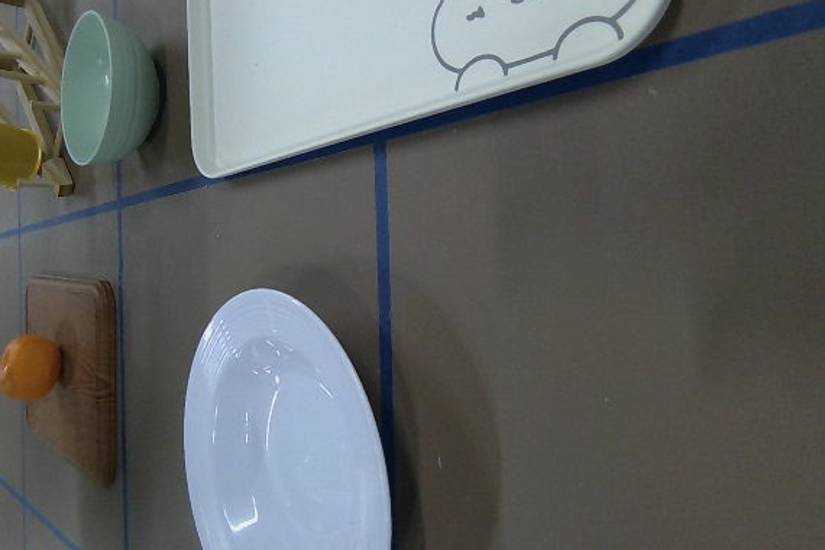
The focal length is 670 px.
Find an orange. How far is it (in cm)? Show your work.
Position in the image: (32, 361)
Opposite edges: (24, 398), (35, 335)
Size in the image = sqrt((35 - 24)^2 + (398 - 335)^2) = 64 px
Real size: about 7.3 cm
Distance from the camera = focal length * real size / size in the image = 670 * 7.3 / 64 = 76.4 cm
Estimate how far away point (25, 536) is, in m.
0.986
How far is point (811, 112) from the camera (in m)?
0.217
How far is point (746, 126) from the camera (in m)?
0.232
